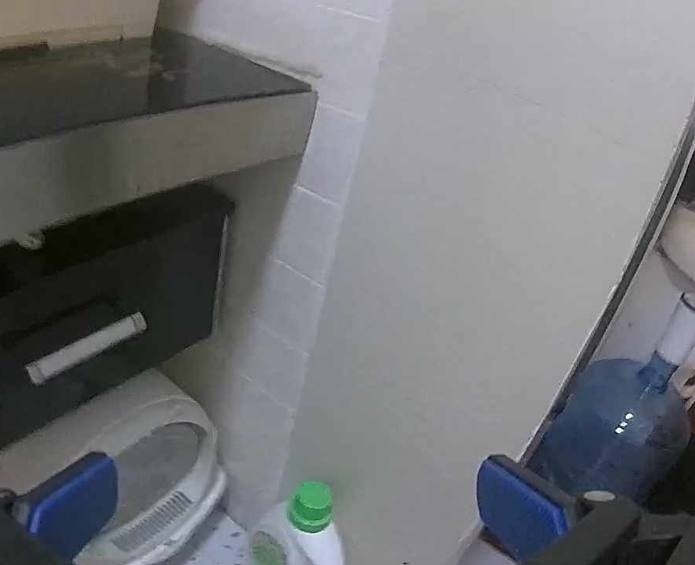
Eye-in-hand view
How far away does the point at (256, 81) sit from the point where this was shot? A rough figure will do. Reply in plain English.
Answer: Seen from the camera, the point at (256, 81) lies at a depth of 0.53 m.
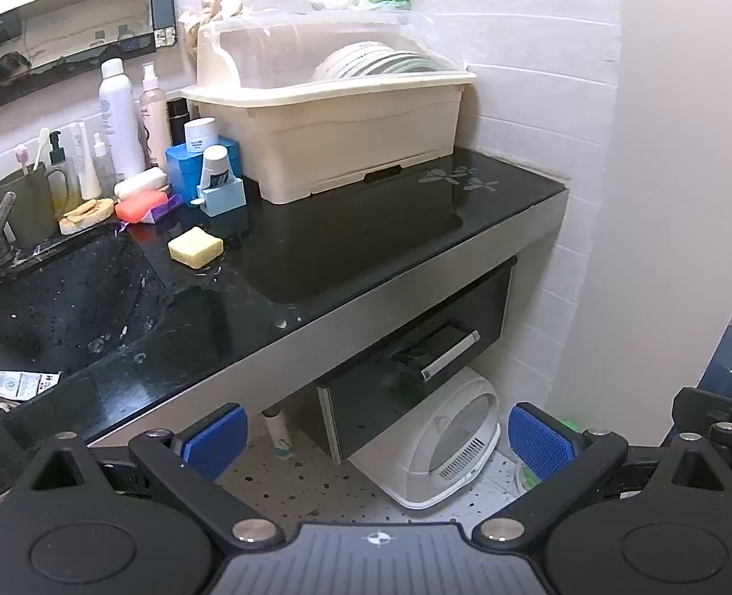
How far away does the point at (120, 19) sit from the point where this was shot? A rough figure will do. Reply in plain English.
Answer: Seen from the camera, the point at (120, 19) lies at a depth of 0.48 m.
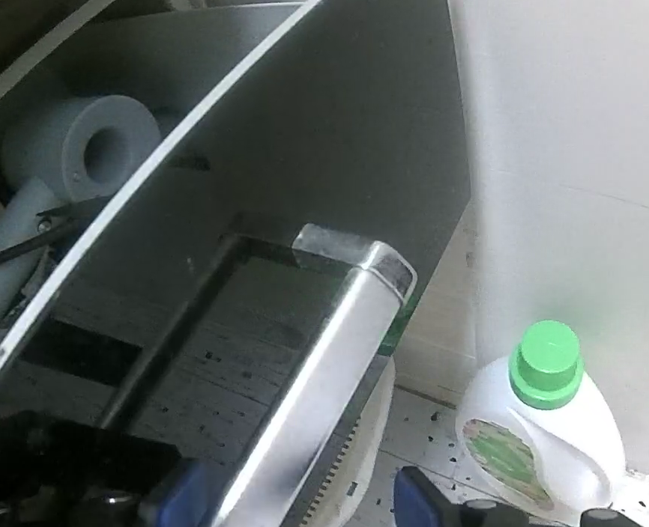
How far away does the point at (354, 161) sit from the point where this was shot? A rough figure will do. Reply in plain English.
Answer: Seen from the camera, the point at (354, 161) lies at a depth of 0.18 m.
